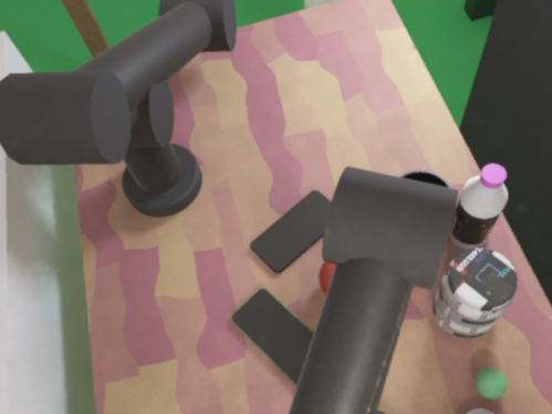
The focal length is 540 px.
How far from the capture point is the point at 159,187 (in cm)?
89.0

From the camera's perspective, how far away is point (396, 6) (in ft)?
7.919

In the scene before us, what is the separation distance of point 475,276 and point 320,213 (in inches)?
11.13

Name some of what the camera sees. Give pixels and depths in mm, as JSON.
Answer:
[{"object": "phone", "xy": [293, 233], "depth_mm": 866}]

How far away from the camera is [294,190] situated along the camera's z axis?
36.06 inches

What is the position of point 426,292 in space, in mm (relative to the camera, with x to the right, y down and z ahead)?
(226, 129, 799)

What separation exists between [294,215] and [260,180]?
0.097 m

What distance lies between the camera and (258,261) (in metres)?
0.856

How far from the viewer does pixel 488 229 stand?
778 millimetres

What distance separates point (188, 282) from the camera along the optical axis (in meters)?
0.851

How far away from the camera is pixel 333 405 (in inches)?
13.32

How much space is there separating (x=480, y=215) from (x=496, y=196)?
0.035m

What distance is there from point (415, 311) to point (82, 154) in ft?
1.670

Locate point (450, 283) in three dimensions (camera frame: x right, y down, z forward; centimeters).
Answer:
(22.1, 9.7, 67.5)

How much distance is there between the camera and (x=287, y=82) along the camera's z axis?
3.415 feet
